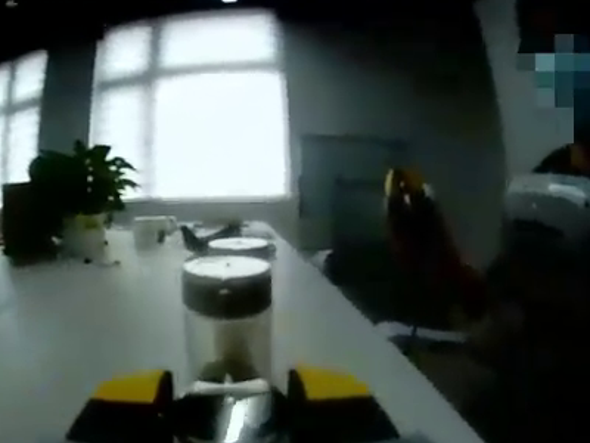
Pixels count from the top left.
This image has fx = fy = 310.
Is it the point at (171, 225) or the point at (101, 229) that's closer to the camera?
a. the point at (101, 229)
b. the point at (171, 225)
a. the point at (101, 229)
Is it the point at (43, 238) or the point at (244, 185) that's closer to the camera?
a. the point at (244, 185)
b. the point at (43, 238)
b. the point at (43, 238)
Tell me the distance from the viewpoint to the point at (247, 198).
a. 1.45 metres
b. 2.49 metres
b. 2.49 metres
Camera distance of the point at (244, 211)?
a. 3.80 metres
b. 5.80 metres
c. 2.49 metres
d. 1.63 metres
c. 2.49 metres
